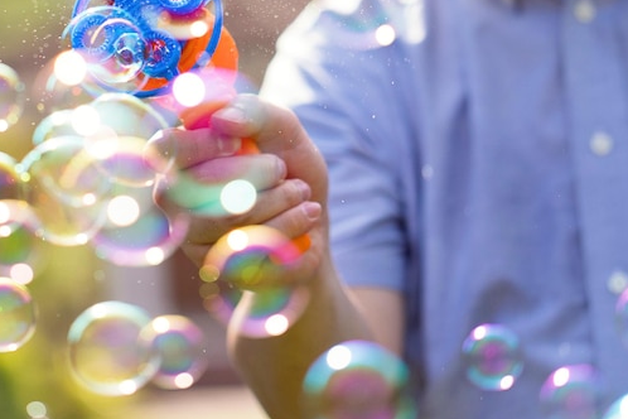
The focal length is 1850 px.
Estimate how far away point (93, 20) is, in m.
0.97
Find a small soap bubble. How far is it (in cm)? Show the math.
Pixel: (256, 275)
Opposite edges: (231, 231), (286, 330)
Size in pixels = √((286 - 231)² + (330 - 231)²) = 113 px
Real size ≈ 6.4 cm
Distance = focal length × real size / size in pixels = 1850 × 6.4 / 113 = 104.8 cm
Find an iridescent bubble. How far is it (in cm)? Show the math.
Pixel: (354, 394)
Opposite edges: (307, 417), (406, 367)
Size in pixels = √((406 - 307)² + (417 - 367)²) = 111 px
Real size ≈ 7.1 cm
Distance = focal length × real size / size in pixels = 1850 × 7.1 / 111 = 118.3 cm
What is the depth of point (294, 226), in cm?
101.4
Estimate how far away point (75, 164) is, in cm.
116.4
